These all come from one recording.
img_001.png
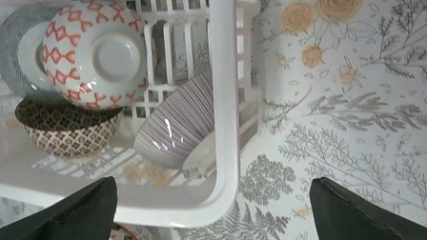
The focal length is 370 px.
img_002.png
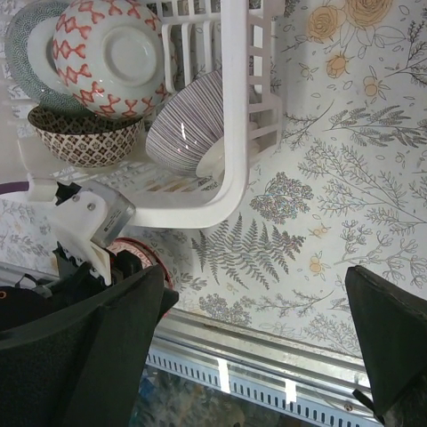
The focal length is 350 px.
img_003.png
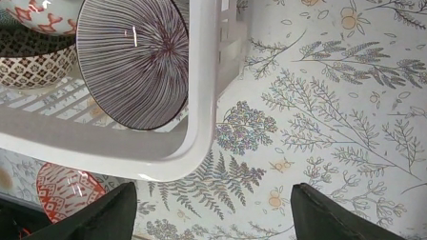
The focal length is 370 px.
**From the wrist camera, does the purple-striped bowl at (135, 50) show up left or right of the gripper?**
left

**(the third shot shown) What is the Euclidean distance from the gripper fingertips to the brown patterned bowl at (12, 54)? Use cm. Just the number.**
24.9

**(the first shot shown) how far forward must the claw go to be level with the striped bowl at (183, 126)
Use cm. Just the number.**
11.7

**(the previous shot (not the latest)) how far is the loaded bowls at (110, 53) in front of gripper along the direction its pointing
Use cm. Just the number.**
22.0

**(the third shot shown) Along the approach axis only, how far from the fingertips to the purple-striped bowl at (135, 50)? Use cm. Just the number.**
17.8

